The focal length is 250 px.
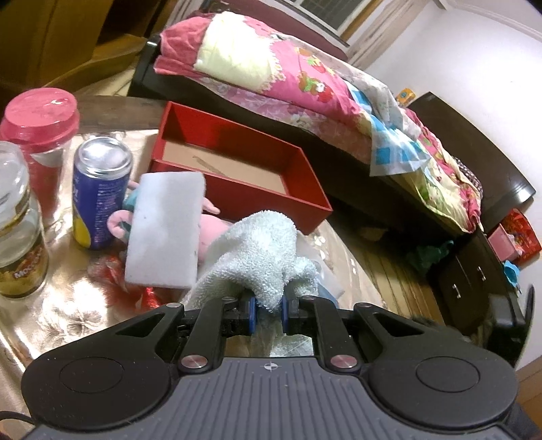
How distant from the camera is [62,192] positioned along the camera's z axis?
236 millimetres

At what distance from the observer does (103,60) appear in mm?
722

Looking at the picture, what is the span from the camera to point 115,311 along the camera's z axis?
204 mm

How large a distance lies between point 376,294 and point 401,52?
11.488 feet

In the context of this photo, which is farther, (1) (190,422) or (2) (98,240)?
(2) (98,240)

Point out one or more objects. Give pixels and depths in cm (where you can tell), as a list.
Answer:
- pale green towel (261, 250): 12.0 cm
- white sponge (166, 228)
- pink-lidded cup (42, 135)
- glass jar (17, 230)
- pink plush toy (210, 234)
- blue can (100, 193): 17.4 cm

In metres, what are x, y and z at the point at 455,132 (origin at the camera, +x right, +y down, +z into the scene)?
(1.619, -0.845, 1.669)

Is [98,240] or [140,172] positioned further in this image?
[140,172]

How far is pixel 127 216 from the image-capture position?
20.6 centimetres

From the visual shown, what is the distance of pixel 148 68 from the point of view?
1.480ft

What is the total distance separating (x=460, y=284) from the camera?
116.9 cm

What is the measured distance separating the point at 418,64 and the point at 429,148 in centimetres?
170.0

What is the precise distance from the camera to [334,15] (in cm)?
228.6

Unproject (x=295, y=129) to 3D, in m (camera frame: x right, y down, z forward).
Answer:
(0.067, -0.271, 0.655)

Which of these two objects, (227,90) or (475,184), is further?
(475,184)

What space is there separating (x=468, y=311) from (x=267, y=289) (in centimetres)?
155.0

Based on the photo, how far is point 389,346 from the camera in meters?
0.063

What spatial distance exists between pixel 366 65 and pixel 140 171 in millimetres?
3462
